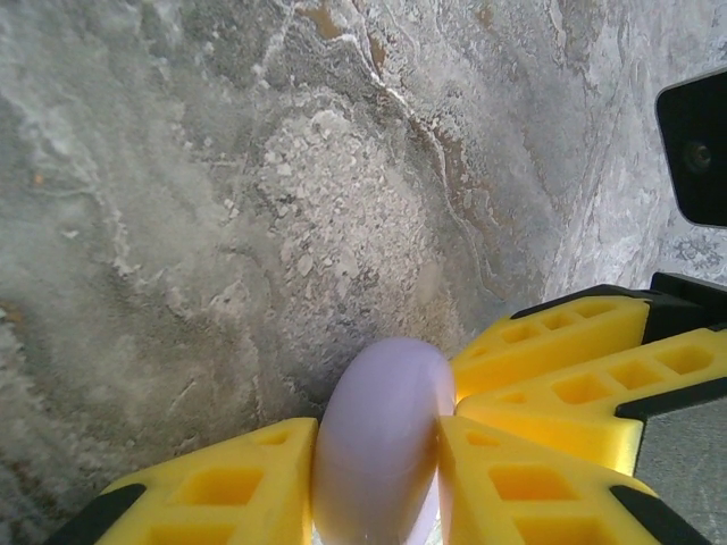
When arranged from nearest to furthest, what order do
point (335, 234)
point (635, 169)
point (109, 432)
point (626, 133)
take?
point (109, 432)
point (335, 234)
point (626, 133)
point (635, 169)

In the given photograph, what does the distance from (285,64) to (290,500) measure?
70 mm

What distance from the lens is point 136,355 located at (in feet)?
0.22

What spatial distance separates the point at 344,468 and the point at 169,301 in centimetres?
4.1

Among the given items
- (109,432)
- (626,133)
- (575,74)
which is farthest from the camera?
(626,133)

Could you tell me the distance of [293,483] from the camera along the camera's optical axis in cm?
6.8

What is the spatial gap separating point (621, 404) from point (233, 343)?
76mm

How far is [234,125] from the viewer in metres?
0.07

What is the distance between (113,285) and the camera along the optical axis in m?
0.06

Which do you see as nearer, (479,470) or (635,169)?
(479,470)

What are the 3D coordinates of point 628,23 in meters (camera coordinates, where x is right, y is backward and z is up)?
(0.135, -0.229, 0.130)

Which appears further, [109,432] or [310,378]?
[310,378]

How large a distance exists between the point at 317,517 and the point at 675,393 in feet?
0.24

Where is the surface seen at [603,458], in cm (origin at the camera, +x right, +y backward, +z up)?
(4.5, -8.5, -3.5)

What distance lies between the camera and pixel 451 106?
0.386 feet

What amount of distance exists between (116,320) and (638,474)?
0.313 ft

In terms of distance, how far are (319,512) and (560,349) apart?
0.254 ft

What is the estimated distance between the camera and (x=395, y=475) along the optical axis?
80 millimetres

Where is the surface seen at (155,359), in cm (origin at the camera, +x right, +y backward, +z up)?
(-3.3, -6.9, -1.3)

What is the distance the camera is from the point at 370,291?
4.20 inches

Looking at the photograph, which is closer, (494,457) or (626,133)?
(494,457)

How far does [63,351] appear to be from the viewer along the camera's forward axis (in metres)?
0.06

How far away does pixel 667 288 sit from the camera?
14.5 centimetres
